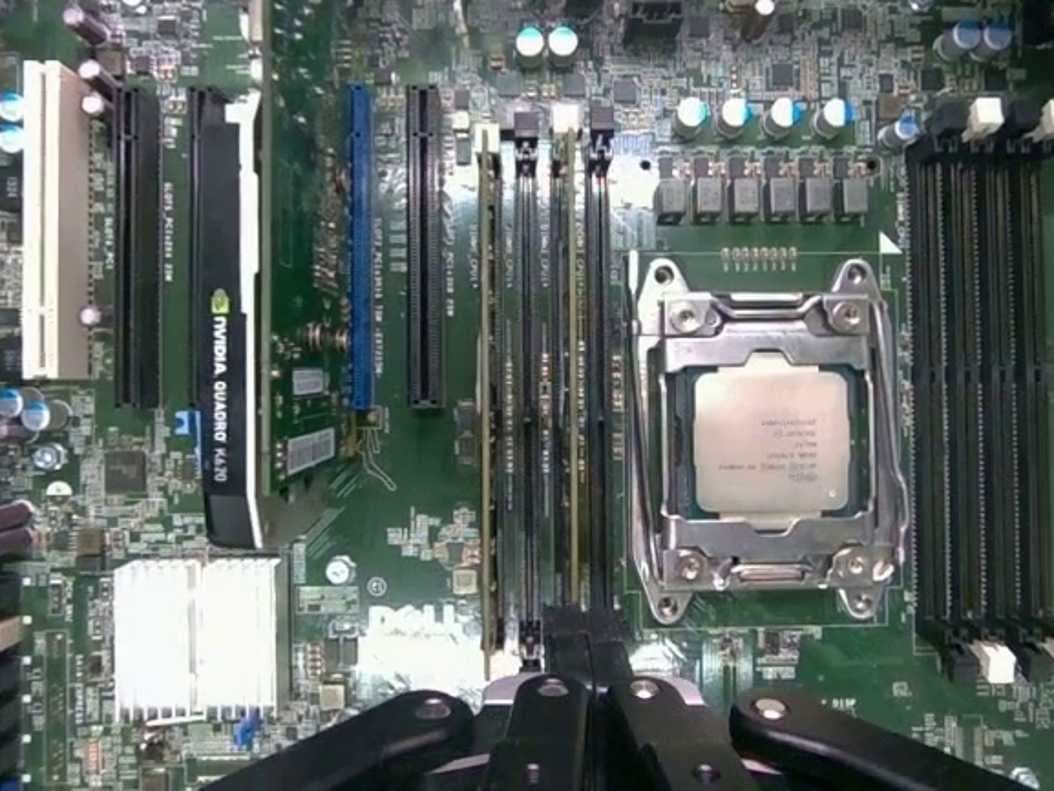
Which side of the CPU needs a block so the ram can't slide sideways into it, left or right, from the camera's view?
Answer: left
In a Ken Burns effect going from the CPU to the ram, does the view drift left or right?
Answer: left
